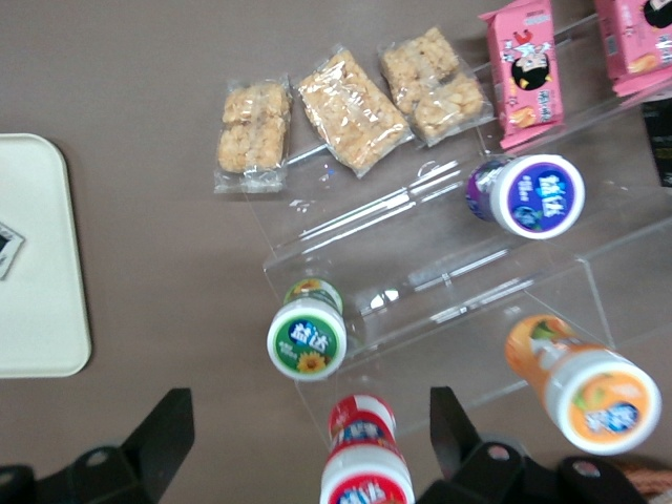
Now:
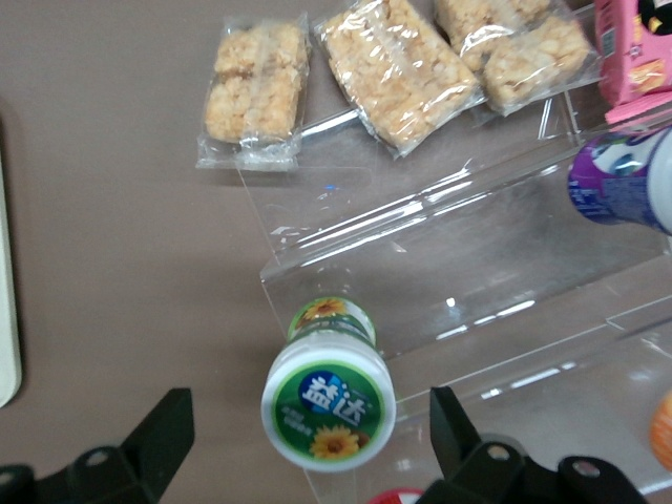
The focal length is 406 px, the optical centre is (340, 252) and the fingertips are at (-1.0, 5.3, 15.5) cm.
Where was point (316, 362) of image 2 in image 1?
[298, 314]
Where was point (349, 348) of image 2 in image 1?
[318, 307]
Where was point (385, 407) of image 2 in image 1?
[339, 340]
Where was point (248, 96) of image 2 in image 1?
[248, 139]
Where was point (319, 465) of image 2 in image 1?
[303, 376]
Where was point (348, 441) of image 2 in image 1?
[318, 361]
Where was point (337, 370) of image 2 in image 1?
[310, 319]
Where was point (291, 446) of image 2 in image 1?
[286, 366]
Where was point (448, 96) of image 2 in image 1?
[388, 135]
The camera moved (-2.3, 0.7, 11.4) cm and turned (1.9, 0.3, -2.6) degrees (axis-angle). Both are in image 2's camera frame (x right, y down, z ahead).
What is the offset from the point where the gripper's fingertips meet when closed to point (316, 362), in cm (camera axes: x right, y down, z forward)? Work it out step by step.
In image 1: (298, 314)
Lens distortion: small
Without the rotation = (298, 314) rotated by (-1.9, -0.3, 2.6) degrees = (293, 326)
Disparity in y = 326 - 362 = -36 px
Pixels from centre = 326 - 252 = 74 px
Depth = (focal length * move down - pixels from centre * move ahead) / disparity = (406 * 0.7 - 74 * 11.4) / (-36) = (284.2 - 843.6) / (-36) = -559.4 / (-36) = 15.5 cm
Right of the camera = (x - centre x) * depth / focal length = (316 - 340) * 15.5 / 406 = -0.9 cm
Down from the camera = (y - centre y) * depth / focal length = (362 - 252) * 15.5 / 406 = 4.2 cm
Offset = (right, down, depth) - fingertips = (-0.9, 4.2, 15.5) - (-1.0, 5.3, 15.5) = (0.1, -1.1, 0.0) cm
If I closed now, would that point be between the fingertips? maybe
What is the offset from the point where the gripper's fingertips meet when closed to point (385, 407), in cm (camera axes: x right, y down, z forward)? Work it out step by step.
In image 1: (339, 340)
Lens distortion: small
Without the rotation = (339, 340) rotated by (-1.9, -0.3, 2.6) degrees = (333, 354)
Disparity in y = 354 - 407 = -53 px
Pixels from centre = 354 - 252 = 102 px
Depth = (focal length * move down - pixels from centre * move ahead) / disparity = (406 * 0.7 - 102 * 11.4) / (-53) = (284.2 - 1162.8) / (-53) = -878.6 / (-53) = 16.6 cm
Right of the camera = (x - centre x) * depth / focal length = (385 - 340) * 16.6 / 406 = 1.8 cm
Down from the camera = (y - centre y) * depth / focal length = (407 - 252) * 16.6 / 406 = 6.3 cm
Offset = (right, down, depth) - fingertips = (1.8, 6.3, 16.6) - (-1.0, 5.3, 15.5) = (2.8, 1.0, 1.1) cm
If I closed now, would that point be between the fingertips? maybe
